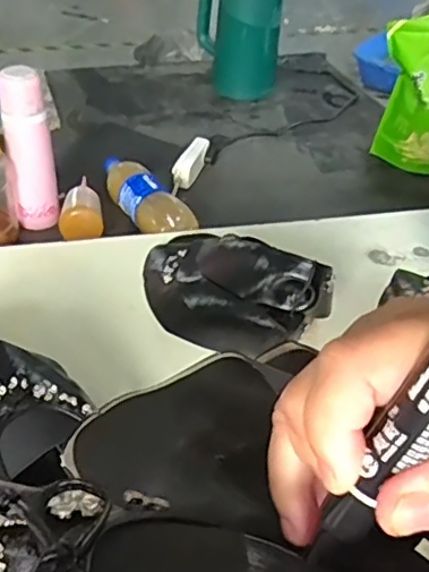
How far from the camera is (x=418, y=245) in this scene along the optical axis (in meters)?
0.906

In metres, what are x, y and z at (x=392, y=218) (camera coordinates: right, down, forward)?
(0.262, -0.099, 0.950)

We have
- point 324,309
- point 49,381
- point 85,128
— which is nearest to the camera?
point 49,381

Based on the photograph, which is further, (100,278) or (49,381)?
(100,278)

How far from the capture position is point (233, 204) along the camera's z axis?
1096mm

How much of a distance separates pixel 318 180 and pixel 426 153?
0.195 metres

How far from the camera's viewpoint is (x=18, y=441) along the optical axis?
19.64 inches

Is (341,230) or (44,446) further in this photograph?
(341,230)

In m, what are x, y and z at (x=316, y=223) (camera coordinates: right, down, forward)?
(0.148, -0.089, 0.935)

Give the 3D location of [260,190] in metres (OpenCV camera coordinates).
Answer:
(0.081, -0.165, 1.123)

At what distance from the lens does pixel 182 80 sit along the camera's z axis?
1393 mm

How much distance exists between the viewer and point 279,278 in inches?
26.30

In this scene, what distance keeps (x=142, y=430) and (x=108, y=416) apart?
0.024 meters

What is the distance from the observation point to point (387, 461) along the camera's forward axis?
0.176 metres

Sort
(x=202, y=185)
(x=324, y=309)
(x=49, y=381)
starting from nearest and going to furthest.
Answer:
(x=49, y=381) → (x=324, y=309) → (x=202, y=185)

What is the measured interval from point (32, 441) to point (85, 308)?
276 millimetres

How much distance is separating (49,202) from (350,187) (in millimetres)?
522

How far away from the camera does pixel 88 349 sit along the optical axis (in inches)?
27.70

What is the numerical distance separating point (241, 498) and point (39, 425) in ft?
1.034

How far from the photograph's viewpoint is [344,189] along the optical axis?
3.700ft

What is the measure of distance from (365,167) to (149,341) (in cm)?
65.5

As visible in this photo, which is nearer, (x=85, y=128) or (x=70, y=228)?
(x=70, y=228)

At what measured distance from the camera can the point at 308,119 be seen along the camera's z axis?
133.1 cm
